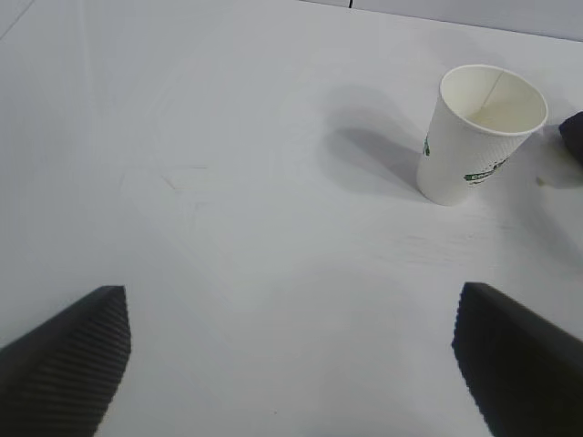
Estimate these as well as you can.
Question: camera to the cup distance pls
Round it.
Answer: About 15 inches.

Question: Of the surface at (142, 110) and the surface at (509, 310), which sits deeper in the scene?
Answer: The surface at (142, 110).

